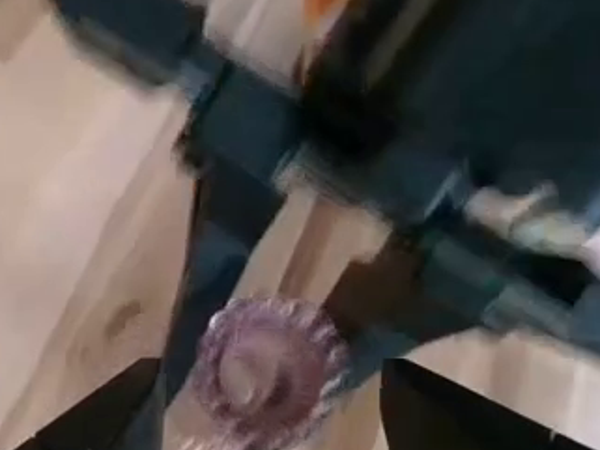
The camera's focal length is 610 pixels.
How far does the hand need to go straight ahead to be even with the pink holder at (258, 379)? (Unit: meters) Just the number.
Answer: 0.051
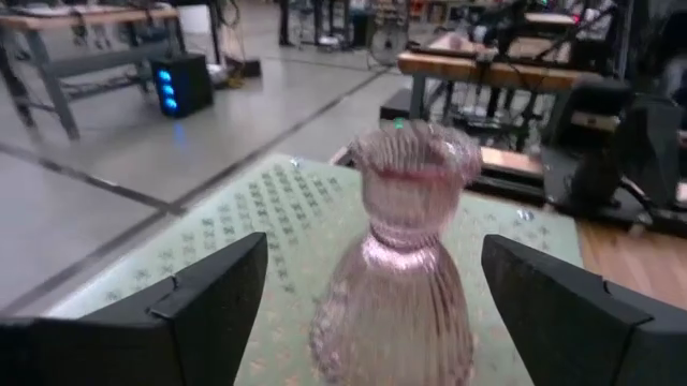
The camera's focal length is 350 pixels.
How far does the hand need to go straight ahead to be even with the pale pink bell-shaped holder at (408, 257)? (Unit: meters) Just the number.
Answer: 0.007
